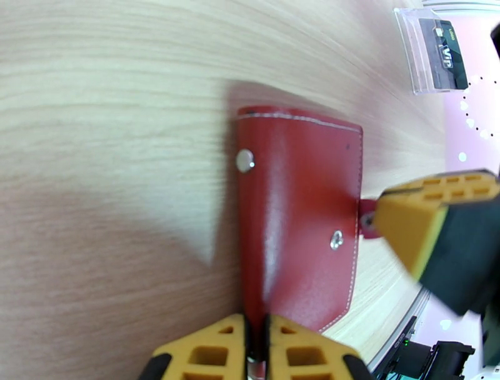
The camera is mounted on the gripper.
Question: Which is closer to the hand's fingertips, the dark credit card or the red card holder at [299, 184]?
Answer: the red card holder

